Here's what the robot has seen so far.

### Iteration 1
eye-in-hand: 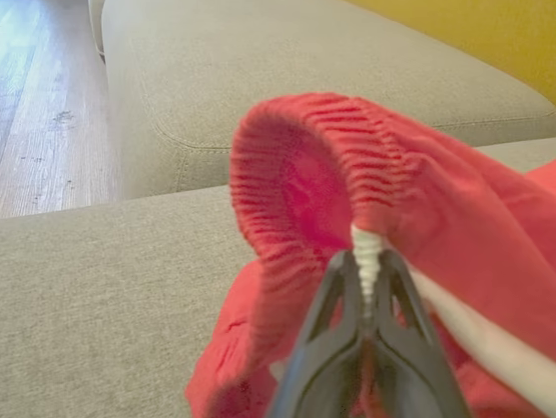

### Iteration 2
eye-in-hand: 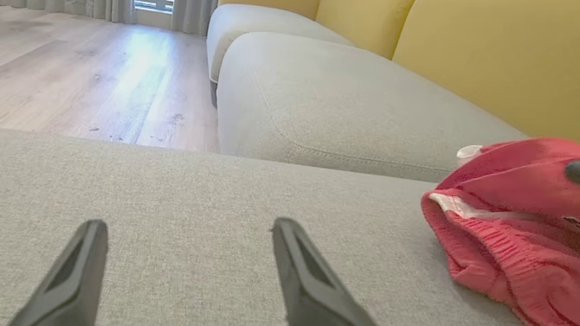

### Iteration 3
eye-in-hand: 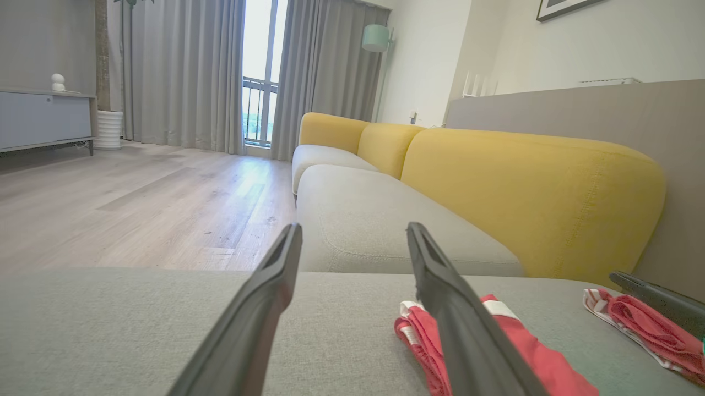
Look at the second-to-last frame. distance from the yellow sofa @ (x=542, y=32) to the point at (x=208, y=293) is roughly forty-two inches
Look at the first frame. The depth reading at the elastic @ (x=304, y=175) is four inches.
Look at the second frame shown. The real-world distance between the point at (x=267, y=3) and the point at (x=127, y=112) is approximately fifty-nine inches.
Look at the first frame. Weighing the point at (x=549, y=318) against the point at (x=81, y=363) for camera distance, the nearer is the point at (x=549, y=318).
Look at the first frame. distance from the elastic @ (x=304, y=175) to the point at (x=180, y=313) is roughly five inches
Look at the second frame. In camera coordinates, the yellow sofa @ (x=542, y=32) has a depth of forty-two inches.
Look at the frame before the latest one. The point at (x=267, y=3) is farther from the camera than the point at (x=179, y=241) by ninety-seven inches.
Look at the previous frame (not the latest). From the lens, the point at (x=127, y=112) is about sixty inches away.
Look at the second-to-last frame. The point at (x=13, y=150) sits fourteen inches from the camera.
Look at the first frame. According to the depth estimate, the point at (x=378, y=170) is four inches from the camera.
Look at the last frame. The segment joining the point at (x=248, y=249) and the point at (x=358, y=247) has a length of thirty inches.
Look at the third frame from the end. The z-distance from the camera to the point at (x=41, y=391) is seven inches.
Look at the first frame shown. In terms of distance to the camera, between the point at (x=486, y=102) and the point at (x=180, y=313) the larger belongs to the point at (x=486, y=102).
